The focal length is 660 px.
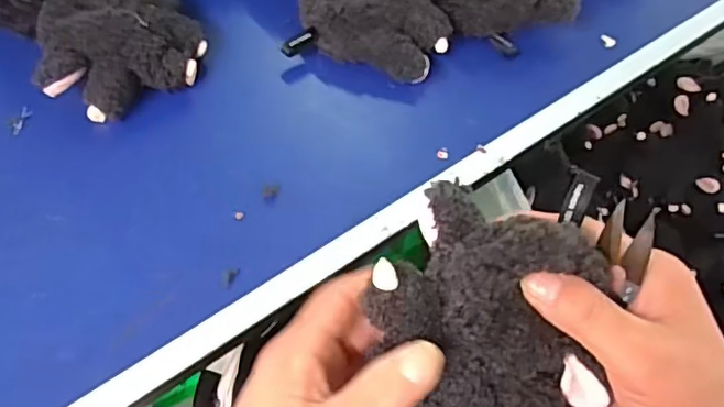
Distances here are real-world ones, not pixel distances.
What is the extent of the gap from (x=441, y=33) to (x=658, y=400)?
329mm

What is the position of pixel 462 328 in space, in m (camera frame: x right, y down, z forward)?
(0.043, 0.054, 0.283)

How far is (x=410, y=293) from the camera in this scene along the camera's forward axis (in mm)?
291

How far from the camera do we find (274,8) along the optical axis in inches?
21.84

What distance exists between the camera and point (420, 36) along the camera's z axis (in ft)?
1.684

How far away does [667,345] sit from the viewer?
0.895ft

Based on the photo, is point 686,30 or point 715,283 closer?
point 686,30

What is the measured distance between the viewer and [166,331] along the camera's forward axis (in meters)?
0.403

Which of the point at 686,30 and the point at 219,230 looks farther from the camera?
the point at 686,30

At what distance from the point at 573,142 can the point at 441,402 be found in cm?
83.9

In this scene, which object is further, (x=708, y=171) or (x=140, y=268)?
(x=708, y=171)

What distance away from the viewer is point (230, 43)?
1.741 ft

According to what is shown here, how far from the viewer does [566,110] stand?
0.516m

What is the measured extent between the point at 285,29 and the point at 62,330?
29.2 cm

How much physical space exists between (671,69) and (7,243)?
3.373ft

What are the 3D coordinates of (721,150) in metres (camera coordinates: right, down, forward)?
(0.517, -0.077, 0.948)

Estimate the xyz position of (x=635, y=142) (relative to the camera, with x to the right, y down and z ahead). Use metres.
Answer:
(0.420, -0.094, 1.010)

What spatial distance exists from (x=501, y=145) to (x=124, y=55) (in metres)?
0.280

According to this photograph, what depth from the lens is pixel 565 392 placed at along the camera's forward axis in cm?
30.0

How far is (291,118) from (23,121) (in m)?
0.194

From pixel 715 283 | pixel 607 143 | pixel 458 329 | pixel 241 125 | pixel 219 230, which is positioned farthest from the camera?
pixel 607 143

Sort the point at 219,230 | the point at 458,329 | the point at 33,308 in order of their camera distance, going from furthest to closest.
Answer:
the point at 219,230
the point at 33,308
the point at 458,329

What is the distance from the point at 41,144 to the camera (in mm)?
470
